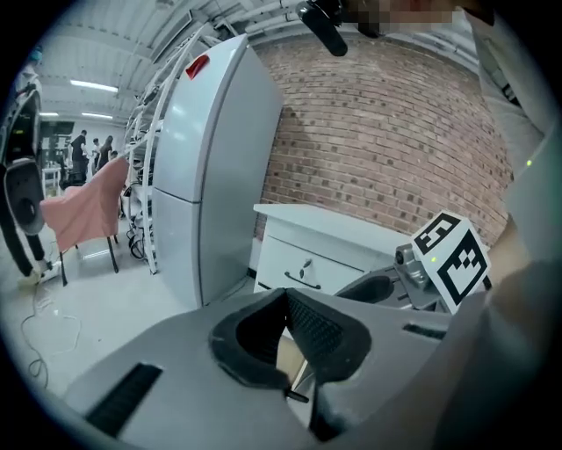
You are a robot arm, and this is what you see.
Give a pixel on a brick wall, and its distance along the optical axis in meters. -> (395, 149), 0.62 metres
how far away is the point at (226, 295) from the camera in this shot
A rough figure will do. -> About 0.85 metres.
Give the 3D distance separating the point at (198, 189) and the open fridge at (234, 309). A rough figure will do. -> I'd need a view that shows the open fridge, and this one doesn't.
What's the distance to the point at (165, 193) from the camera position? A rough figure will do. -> About 0.54 metres.
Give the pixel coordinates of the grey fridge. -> (211, 158)
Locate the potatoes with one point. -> I don't see the potatoes anywhere in the frame.
